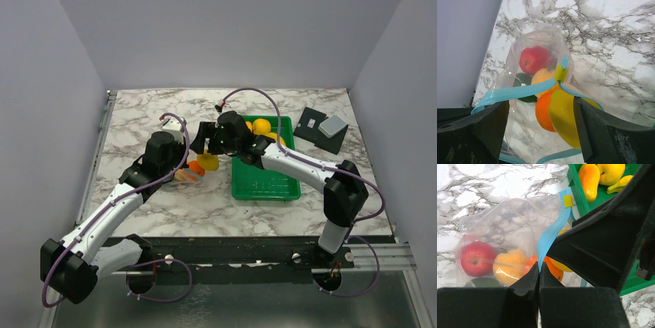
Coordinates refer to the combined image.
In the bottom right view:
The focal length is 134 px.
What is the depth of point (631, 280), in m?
0.346
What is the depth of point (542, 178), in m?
0.390
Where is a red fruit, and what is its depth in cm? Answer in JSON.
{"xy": [473, 258], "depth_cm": 25.6}
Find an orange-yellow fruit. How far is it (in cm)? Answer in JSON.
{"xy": [510, 264], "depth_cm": 25.4}
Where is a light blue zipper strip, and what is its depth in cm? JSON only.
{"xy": [553, 232], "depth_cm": 13.8}
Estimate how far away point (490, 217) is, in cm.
34.1
